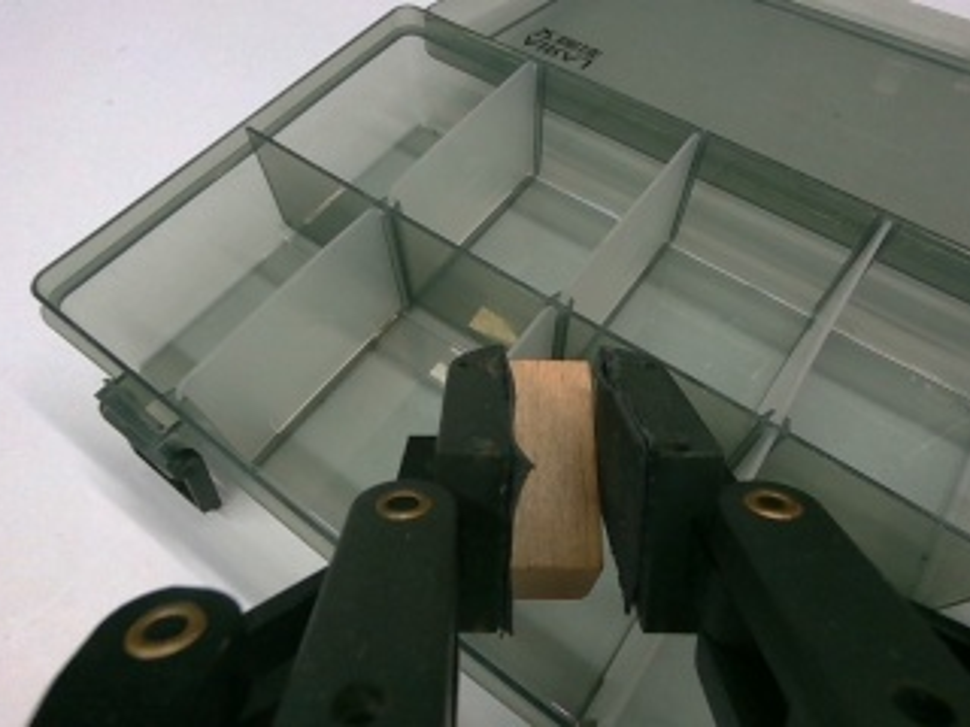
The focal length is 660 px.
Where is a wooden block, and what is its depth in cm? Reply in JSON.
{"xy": [556, 558], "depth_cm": 8.9}
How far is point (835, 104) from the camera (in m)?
0.224
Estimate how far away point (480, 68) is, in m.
0.194
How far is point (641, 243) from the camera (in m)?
0.169
